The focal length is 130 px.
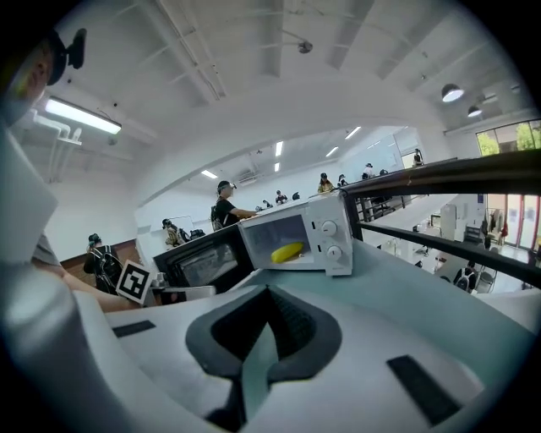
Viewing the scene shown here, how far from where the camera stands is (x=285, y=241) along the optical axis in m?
0.558

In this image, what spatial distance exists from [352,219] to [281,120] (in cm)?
212.1

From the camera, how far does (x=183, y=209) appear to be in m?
3.832

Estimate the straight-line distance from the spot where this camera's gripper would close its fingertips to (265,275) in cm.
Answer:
45.7

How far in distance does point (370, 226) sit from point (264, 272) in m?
0.573

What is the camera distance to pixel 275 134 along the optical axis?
6.311ft

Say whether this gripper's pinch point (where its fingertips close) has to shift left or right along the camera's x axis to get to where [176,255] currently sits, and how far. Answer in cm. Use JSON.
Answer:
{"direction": "left", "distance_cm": 29.8}

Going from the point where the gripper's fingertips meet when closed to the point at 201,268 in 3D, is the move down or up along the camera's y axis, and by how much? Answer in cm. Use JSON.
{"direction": "down", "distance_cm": 11.8}

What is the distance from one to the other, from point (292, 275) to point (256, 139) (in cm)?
217.7

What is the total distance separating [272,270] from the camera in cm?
54.7

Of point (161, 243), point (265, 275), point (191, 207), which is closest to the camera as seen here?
point (265, 275)

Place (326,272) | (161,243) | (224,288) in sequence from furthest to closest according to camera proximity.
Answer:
(161,243) > (224,288) > (326,272)

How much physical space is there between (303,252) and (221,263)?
1.129ft

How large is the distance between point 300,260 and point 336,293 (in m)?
0.193

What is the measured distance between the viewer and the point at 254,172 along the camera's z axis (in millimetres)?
5110

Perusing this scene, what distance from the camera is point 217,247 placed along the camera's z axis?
472mm

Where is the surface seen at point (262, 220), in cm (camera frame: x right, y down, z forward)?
(-3.0, -0.2, 47.5)

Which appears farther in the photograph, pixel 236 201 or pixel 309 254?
pixel 236 201

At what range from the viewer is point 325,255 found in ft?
1.157

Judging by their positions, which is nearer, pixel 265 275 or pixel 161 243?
pixel 265 275

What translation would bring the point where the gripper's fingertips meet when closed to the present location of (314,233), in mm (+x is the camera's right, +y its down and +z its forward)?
(143, -13, 273)

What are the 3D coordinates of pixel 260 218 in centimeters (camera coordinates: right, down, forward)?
(-3.7, -0.8, 47.5)

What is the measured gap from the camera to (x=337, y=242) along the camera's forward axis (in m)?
0.319

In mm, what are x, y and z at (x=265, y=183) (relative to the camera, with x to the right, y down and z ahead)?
(-203, -1605, 5301)

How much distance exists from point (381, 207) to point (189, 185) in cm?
630.3

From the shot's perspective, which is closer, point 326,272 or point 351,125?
point 326,272

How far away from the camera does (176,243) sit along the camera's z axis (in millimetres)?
2508
